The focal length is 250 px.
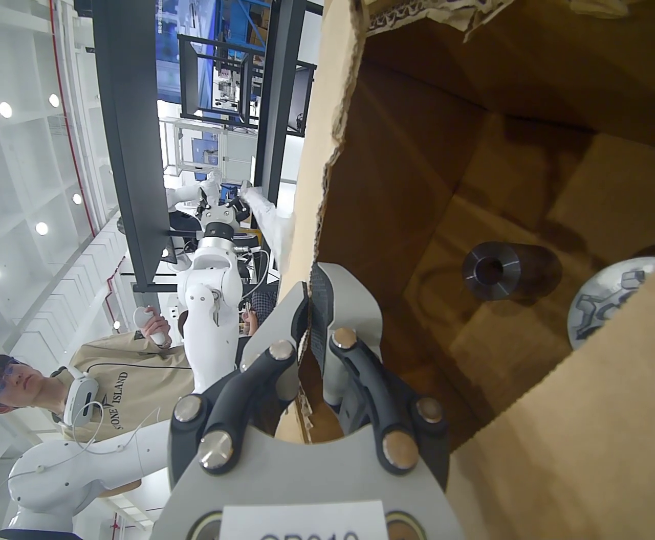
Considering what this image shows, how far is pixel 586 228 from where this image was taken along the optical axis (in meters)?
0.136

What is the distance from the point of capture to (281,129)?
0.494 meters

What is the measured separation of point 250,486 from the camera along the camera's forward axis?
5.1 centimetres

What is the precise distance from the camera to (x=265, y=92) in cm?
68.5

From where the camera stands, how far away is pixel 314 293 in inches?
4.11

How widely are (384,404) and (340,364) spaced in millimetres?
18

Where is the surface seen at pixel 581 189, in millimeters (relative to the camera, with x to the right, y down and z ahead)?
(159, -46, 138)

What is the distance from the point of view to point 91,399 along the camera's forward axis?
78.2 centimetres

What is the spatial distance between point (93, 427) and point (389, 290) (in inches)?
41.43

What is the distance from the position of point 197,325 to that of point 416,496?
408 millimetres

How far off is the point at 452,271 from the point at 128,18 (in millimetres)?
755

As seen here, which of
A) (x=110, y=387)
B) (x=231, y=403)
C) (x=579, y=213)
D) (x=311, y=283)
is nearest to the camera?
(x=231, y=403)

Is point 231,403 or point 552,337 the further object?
point 552,337

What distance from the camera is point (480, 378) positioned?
0.204m

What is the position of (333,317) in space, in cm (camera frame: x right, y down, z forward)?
(0.4, 1.8, 8.5)

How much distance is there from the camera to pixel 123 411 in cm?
78.2

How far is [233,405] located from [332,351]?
0.031m

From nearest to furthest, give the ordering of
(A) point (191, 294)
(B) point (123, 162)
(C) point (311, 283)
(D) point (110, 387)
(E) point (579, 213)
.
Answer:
(C) point (311, 283), (E) point (579, 213), (A) point (191, 294), (B) point (123, 162), (D) point (110, 387)

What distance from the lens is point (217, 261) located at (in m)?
0.459

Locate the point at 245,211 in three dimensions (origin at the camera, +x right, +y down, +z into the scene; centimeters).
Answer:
(-16.3, -11.0, 51.9)

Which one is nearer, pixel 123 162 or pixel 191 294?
pixel 191 294

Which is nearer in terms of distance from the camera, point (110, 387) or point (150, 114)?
point (150, 114)
